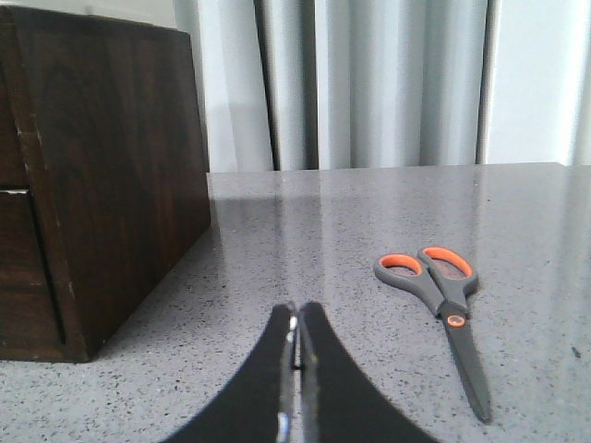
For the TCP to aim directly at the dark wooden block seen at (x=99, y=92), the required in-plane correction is 12.6 centimetres to the left and 4.0 centimetres up.
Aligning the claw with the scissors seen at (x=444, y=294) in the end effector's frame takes 10.8 centimetres to the right and 10.1 centimetres down.
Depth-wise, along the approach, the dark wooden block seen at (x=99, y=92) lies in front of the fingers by 20.5 centimetres.
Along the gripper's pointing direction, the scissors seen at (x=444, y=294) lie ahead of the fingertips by 18.7 centimetres.
